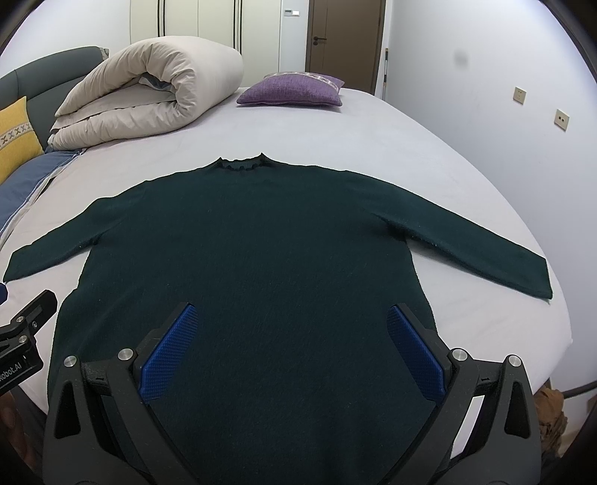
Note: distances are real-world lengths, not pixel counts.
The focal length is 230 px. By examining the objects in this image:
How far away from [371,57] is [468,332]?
2839 mm

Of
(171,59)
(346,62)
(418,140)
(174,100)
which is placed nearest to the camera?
(171,59)

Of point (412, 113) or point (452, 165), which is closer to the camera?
point (452, 165)

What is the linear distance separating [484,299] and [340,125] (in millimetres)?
739

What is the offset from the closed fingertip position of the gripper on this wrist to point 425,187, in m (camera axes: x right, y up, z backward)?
(0.340, 0.167, -0.380)

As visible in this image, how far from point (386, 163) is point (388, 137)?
0.740 ft

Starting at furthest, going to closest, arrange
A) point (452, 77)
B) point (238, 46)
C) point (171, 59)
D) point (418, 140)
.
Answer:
1. point (238, 46)
2. point (452, 77)
3. point (418, 140)
4. point (171, 59)

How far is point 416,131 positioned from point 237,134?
2.494 feet

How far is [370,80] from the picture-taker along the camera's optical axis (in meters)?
2.110

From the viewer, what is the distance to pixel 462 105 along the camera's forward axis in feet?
3.401

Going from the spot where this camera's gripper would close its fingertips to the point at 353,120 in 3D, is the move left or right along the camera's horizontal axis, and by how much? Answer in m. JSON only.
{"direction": "right", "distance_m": 0.243}

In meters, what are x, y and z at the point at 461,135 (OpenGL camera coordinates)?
(1.131, 0.695, -1.118)

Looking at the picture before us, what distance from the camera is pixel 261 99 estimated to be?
0.813 metres

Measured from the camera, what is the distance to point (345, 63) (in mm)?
1999

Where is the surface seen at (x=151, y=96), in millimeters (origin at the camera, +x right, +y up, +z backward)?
(-502, 507, -584)

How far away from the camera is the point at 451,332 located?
216mm

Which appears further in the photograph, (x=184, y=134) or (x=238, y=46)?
(x=238, y=46)

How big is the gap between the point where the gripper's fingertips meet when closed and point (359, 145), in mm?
651

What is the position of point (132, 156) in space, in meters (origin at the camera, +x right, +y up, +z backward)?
(-0.521, 0.268, -0.579)

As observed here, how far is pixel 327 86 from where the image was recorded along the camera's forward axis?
900 mm

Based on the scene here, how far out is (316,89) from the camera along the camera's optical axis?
32.31 inches

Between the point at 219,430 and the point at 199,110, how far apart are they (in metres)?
0.887

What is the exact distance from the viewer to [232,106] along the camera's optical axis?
3.007 ft

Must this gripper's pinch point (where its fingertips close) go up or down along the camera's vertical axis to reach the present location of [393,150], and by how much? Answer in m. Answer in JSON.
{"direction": "up", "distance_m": 0.320}

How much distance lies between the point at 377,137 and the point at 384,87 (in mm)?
2103

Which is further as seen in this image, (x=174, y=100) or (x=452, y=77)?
(x=452, y=77)

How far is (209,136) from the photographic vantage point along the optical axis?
658 millimetres
